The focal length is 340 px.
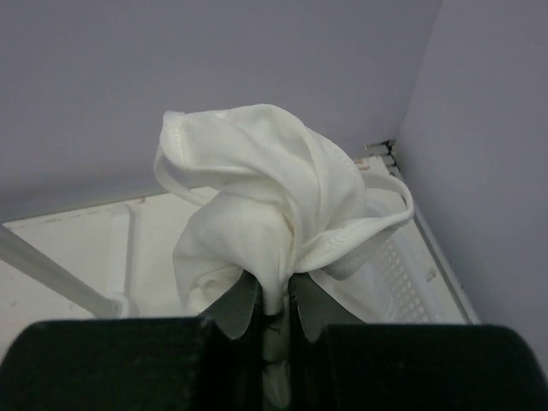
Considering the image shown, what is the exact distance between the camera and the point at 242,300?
0.090 metres

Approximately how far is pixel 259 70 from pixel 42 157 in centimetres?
38.1

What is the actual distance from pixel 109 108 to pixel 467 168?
533 mm

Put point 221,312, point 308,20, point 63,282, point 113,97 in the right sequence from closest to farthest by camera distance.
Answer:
point 221,312, point 63,282, point 308,20, point 113,97

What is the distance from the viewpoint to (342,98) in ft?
1.852

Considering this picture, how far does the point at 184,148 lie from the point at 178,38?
363 mm

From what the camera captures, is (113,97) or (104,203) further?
(104,203)

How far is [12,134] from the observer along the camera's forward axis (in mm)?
500

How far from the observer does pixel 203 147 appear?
0.140 metres

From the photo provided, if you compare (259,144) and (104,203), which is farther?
(104,203)

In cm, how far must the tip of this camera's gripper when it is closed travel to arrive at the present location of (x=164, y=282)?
40.5

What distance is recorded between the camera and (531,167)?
0.379 m

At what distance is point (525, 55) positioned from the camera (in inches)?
14.19

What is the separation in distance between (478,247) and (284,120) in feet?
1.499

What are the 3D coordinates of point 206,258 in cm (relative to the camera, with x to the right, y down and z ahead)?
(-3.2, 2.0, 14.4)

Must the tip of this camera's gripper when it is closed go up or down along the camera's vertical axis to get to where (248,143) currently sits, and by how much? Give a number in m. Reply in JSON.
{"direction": "up", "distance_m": 0.046}

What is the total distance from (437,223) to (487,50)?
0.281m

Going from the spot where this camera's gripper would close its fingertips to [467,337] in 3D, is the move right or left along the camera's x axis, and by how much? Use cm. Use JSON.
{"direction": "right", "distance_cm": 2.0}

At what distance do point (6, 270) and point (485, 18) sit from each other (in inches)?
30.17

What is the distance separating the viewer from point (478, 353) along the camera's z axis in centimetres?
3.2

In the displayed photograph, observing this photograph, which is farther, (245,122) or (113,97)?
(113,97)

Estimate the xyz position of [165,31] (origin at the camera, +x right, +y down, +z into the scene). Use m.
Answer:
(-0.146, -0.227, 0.422)

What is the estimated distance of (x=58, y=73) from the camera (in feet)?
1.442

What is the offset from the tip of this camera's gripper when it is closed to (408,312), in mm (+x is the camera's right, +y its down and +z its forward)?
(159, 107, 263)

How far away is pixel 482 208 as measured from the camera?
0.469 metres

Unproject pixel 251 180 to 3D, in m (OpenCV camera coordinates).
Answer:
(-0.012, -0.013, 0.140)

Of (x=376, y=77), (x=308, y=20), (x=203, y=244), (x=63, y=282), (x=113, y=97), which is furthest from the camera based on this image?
(x=376, y=77)
